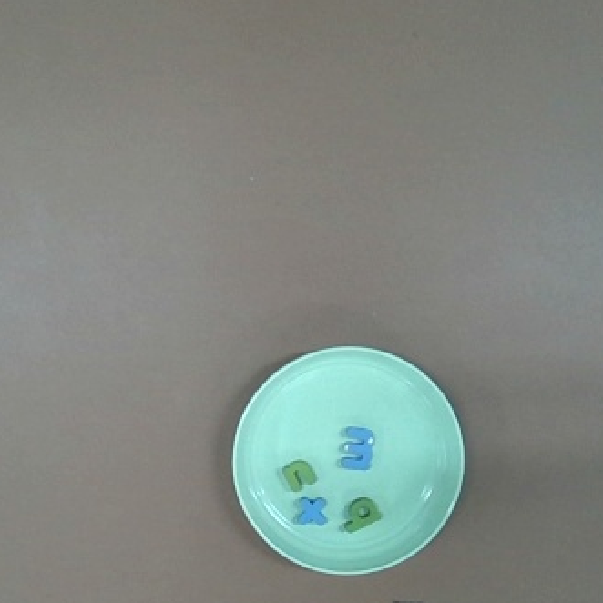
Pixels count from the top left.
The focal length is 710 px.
**Give your best guess for how wide the green plate is. Answer in mm. Reply in plain English.**
The green plate is approximately 199mm in width.

